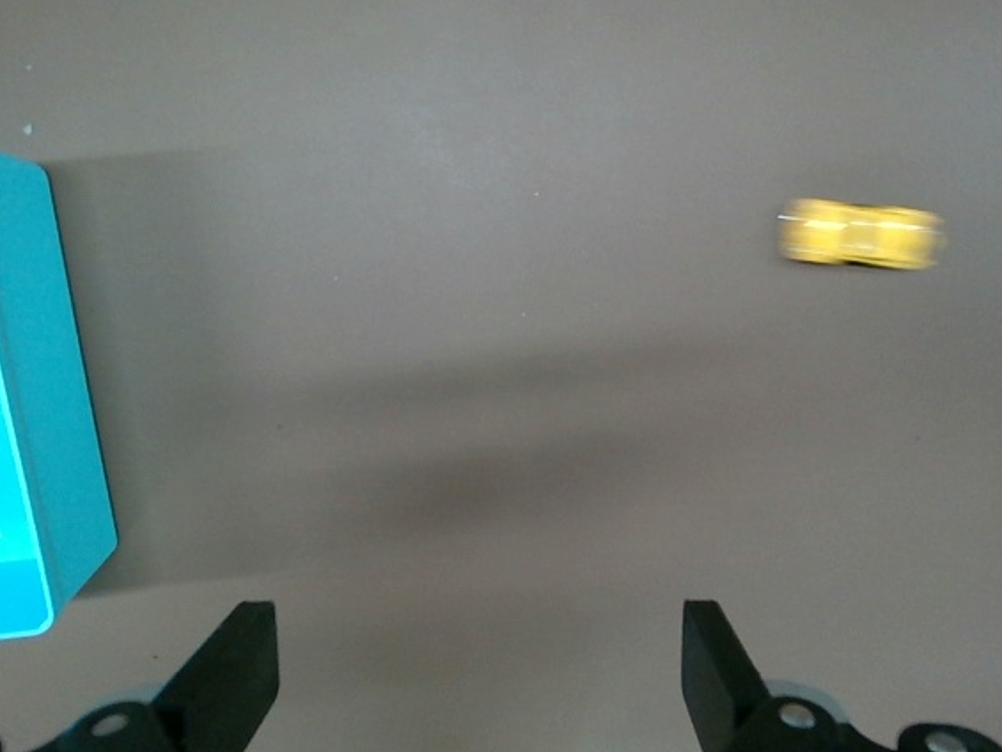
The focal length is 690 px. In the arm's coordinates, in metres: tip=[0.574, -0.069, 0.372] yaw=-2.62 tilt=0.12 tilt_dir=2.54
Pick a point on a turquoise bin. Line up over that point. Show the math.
Turquoise bin: at (32, 518)
Spot straight below the gripper: (485, 338)
Error right in the picture ≈ -0.293 m
Error up in the picture ≈ -0.090 m
Picture right, in the arm's axes = (cos(yaw), sin(yaw)) = (cos(-2.62), sin(-2.62)) = (-0.867, -0.498)
Picture up, in the arm's axes = (-sin(yaw), cos(yaw)) = (0.498, -0.867)
Move = error right · picture right + error up · picture up = -0.293 · (-0.867, -0.498) + (-0.090) · (0.498, -0.867) = (0.209, 0.224) m
Goal = tip + move = (0.574, -0.069) + (0.209, 0.224) = (0.783, 0.155) m
Distance to move = √(0.209² + 0.224²) = 0.306 m
Lined up before the move (within 0.02 m)? 0.306 ≥ 0.02, so no
